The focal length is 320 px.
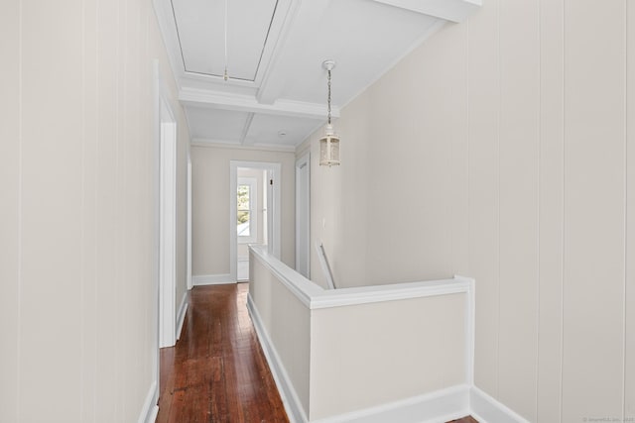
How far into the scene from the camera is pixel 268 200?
5.91 meters

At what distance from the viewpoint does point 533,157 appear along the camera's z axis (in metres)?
1.49

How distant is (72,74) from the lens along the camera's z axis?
2.85 ft

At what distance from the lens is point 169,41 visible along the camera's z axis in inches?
86.5

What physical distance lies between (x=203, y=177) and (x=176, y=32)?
3.35 metres

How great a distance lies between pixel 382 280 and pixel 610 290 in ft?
5.29

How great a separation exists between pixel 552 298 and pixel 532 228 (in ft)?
1.04

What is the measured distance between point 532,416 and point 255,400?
1447 mm

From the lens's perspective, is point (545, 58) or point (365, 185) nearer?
point (545, 58)

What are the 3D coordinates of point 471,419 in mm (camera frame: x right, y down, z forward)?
(842, 1138, 1761)

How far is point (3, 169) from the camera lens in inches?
24.7

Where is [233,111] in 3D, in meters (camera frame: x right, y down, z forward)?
(-0.98, -1.17, 3.75)

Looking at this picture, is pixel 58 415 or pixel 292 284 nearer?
pixel 58 415

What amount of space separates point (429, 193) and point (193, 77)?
2260mm

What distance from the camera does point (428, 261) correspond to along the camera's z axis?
7.06 ft

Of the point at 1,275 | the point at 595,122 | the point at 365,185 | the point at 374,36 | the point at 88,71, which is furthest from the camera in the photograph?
the point at 365,185

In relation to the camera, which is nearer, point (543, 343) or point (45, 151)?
point (45, 151)

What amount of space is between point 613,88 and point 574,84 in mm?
143

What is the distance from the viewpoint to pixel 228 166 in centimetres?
544

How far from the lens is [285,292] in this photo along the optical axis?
2.02 metres

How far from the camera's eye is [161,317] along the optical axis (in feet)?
8.82

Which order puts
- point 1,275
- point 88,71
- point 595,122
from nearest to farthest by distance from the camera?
1. point 1,275
2. point 88,71
3. point 595,122

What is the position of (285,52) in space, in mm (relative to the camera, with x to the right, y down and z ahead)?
(-231, -1147, 2314)
